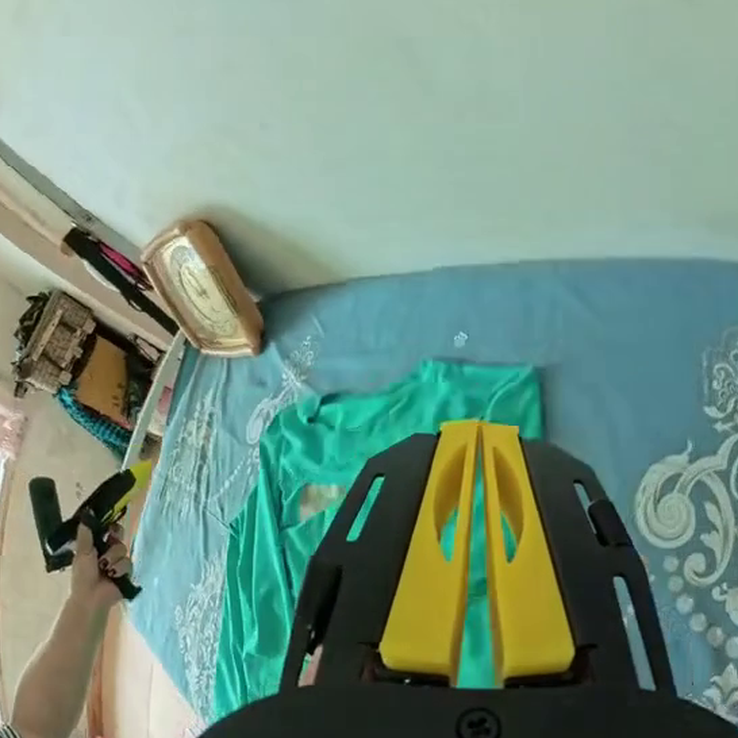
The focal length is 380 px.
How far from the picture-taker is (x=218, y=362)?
164.2 cm

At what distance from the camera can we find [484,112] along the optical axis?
22.99 inches

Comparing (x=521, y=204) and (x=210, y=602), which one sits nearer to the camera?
(x=521, y=204)

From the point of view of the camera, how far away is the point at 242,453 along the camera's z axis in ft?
4.03

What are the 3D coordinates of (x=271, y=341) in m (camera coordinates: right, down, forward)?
(-0.357, -0.105, 1.402)

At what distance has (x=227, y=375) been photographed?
1536 mm

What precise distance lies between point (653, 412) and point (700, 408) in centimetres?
8.6

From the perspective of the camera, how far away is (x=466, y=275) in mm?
943

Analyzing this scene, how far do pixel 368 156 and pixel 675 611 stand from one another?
3.369ft

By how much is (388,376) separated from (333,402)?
17.6 centimetres

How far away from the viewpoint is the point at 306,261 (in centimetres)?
126.2

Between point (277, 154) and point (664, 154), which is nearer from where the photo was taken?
point (664, 154)

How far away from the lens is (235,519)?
1073mm

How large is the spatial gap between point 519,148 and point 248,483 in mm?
1115

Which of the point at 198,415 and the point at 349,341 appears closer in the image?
the point at 349,341

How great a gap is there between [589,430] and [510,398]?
6.68 inches

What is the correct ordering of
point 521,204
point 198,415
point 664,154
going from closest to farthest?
point 664,154 → point 521,204 → point 198,415

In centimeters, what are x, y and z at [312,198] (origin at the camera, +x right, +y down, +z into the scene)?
(-16.3, -44.3, 97.5)

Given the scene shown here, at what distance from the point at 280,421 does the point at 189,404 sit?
800 mm

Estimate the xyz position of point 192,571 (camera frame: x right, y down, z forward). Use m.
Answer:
(-0.655, 0.646, 1.163)

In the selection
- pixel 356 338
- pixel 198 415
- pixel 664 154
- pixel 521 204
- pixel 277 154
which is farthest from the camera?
pixel 198 415

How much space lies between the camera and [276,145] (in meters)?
0.85

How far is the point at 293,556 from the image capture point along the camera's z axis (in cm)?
87.5
